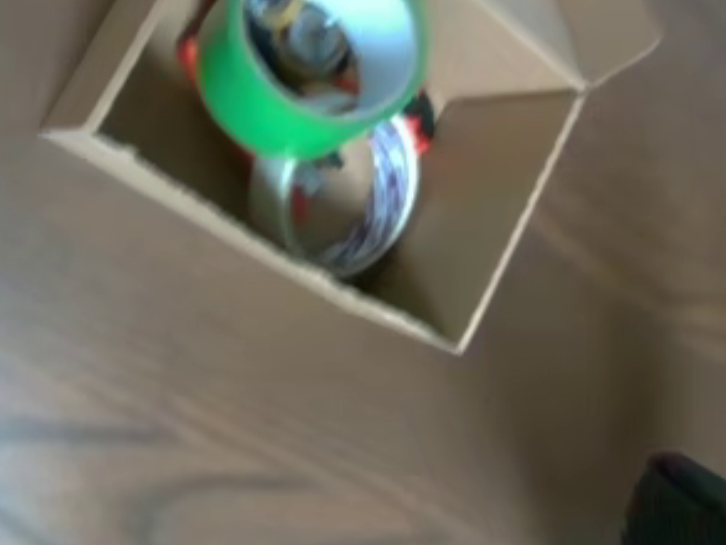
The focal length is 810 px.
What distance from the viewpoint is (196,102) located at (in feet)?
1.307

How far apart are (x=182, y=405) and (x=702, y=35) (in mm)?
461

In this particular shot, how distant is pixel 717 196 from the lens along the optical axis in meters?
0.638

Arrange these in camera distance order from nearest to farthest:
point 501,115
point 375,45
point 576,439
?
1. point 375,45
2. point 501,115
3. point 576,439

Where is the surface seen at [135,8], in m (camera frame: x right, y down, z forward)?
(-0.096, -0.111, 0.322)

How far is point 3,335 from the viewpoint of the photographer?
36.1 centimetres

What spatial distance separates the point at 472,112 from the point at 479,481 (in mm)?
242

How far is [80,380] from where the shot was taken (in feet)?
1.261

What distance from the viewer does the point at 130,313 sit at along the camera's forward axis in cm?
39.4

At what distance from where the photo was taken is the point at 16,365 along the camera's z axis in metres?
0.366

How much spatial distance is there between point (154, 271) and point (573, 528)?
0.354 metres

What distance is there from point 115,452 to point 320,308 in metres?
0.135

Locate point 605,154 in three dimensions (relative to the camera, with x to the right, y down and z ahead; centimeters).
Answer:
(16.2, -8.1, 56.8)

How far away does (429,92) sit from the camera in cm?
42.3

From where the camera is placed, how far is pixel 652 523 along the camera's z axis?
98 millimetres

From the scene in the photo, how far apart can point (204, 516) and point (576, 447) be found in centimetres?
27.2

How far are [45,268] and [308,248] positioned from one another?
0.134 meters

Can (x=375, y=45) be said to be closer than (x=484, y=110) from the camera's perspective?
Yes

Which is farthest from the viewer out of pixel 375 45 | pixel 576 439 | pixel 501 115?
pixel 576 439

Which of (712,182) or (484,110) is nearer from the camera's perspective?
(484,110)

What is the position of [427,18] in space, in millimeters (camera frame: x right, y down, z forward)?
(29, -118, 372)

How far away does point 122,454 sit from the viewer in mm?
400

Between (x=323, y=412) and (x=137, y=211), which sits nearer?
(x=137, y=211)
